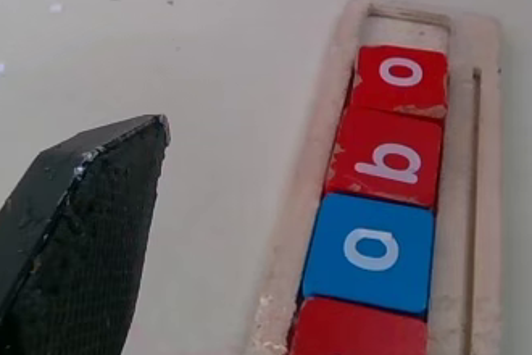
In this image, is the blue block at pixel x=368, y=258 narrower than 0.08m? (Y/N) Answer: Y.
